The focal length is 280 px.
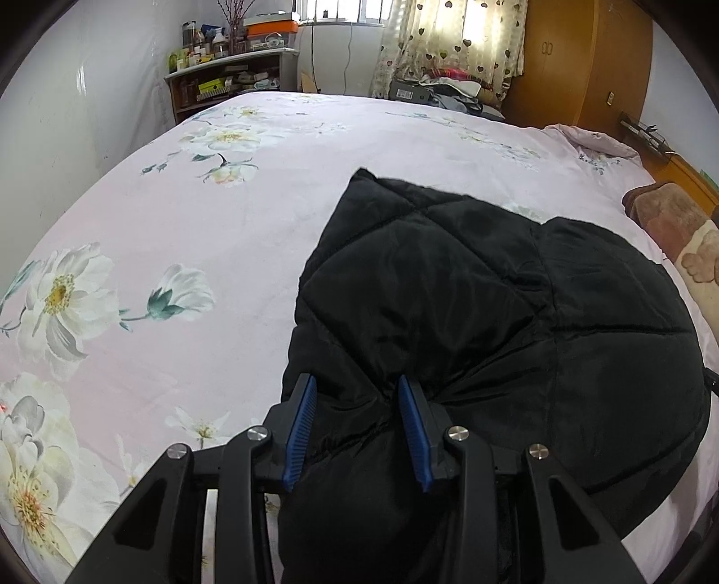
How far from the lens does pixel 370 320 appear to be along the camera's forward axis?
0.377 ft

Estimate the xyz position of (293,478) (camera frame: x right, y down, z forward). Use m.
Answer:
(-0.017, 0.046, 0.064)

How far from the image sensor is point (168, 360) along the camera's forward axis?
0.520 feet

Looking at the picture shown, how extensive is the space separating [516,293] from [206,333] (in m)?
0.19

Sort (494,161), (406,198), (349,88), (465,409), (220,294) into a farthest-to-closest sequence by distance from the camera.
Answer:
(349,88) → (494,161) → (220,294) → (406,198) → (465,409)

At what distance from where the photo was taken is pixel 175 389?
14.8 cm

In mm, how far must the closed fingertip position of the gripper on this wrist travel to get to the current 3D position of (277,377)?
62

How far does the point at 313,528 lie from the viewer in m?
0.09

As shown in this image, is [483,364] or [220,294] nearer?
[483,364]

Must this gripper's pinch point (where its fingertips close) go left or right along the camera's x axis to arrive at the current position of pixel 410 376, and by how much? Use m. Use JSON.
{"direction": "right", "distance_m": 0.023}

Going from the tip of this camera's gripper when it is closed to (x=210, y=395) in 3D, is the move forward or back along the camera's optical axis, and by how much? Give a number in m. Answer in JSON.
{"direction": "forward", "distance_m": 0.021}

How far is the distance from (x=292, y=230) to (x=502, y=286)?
0.661 feet

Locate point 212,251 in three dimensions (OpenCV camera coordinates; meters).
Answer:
(-0.129, -0.052, 0.224)

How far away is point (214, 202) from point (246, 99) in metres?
0.67

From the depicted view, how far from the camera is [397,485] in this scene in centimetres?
9.1

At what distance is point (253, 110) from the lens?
1.733ft

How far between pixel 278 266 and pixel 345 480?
0.18m

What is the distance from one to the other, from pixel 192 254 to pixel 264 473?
221 mm

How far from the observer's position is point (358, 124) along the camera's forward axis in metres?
0.51

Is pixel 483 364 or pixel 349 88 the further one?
pixel 349 88

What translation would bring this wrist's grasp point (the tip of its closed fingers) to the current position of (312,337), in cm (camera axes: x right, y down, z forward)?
(-1.8, -2.2, -1.0)

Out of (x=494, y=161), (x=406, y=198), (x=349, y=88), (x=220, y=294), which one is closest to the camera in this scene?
(x=406, y=198)

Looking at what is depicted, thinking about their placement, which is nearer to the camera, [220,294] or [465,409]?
[465,409]

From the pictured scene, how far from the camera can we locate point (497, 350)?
11.4 centimetres

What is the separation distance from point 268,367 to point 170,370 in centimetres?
7.1

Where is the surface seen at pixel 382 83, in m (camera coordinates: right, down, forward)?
(0.169, -1.354, 1.251)

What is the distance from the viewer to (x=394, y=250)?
0.12 m
